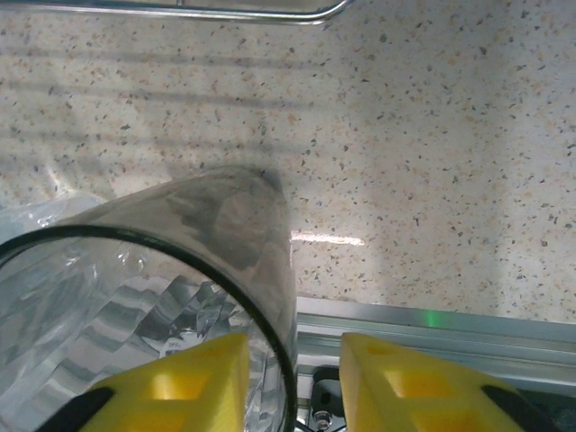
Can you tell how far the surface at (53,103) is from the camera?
20cm
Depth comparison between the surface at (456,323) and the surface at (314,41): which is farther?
the surface at (456,323)
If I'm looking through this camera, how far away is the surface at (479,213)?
20cm
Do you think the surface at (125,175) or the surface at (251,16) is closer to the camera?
the surface at (251,16)
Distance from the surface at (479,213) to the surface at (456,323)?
7cm
